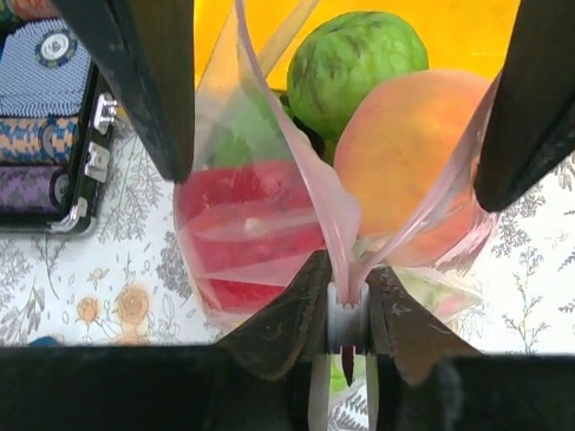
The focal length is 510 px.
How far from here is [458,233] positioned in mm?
154

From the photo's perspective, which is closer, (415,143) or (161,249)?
(415,143)

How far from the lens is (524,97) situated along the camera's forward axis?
0.101m

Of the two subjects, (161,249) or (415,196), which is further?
(161,249)

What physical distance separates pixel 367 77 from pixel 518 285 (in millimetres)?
213

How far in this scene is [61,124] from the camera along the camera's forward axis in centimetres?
44.0

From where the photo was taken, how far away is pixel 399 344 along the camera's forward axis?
81 mm

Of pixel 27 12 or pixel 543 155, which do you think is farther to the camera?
pixel 27 12

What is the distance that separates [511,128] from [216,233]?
0.115 meters

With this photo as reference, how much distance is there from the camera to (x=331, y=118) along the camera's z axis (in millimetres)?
251

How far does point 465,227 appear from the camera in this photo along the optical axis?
0.154 metres

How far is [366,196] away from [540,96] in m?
0.085

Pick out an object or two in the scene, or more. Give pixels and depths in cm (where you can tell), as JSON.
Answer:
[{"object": "green fruit", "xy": [354, 53], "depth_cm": 23.6}, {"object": "red fruit", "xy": [235, 219], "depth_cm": 18.5}, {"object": "pinkish zipper", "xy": [307, 177]}]

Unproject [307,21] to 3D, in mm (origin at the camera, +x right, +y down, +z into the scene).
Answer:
(19, -174, 451)

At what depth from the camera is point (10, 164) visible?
462 millimetres

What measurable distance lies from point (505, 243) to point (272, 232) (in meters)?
0.255

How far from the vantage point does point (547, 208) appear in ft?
1.192

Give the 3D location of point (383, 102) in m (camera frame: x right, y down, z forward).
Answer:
(0.037, -0.043, 0.189)
